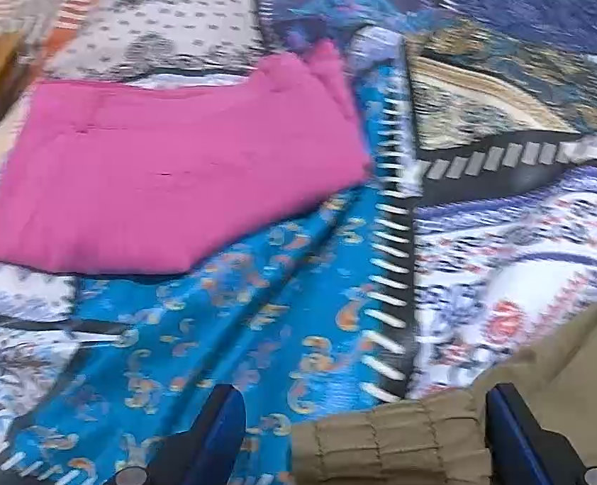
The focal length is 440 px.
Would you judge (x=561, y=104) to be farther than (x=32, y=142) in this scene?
No

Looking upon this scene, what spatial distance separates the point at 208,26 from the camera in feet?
1.199

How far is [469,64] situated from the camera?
23.7cm

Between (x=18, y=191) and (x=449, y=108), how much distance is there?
0.900ft

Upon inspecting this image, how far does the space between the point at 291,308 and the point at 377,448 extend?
0.320ft

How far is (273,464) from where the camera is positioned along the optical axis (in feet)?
0.454

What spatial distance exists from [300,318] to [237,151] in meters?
0.127

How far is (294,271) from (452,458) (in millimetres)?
125

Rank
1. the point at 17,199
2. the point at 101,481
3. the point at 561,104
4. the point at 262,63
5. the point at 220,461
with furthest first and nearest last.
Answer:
1. the point at 262,63
2. the point at 17,199
3. the point at 561,104
4. the point at 101,481
5. the point at 220,461

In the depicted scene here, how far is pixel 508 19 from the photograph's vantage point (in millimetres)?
383

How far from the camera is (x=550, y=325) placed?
0.434ft

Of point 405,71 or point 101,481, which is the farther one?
point 405,71

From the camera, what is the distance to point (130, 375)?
0.184m

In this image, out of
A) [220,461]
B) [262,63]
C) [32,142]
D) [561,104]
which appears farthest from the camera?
[262,63]

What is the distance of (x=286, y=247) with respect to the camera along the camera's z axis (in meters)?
0.204

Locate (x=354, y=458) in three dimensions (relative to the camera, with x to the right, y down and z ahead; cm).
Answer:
(1.2, 4.9, 8.9)

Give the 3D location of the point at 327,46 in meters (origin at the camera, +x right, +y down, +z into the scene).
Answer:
(0.017, -0.145, 0.299)

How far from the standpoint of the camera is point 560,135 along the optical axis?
0.637 ft

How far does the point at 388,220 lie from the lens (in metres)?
0.204

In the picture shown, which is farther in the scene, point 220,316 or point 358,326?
point 220,316

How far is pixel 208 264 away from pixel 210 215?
1.26 inches

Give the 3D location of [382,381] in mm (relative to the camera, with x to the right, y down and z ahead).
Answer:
(28, 48, 142)

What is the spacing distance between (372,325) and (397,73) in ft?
0.561
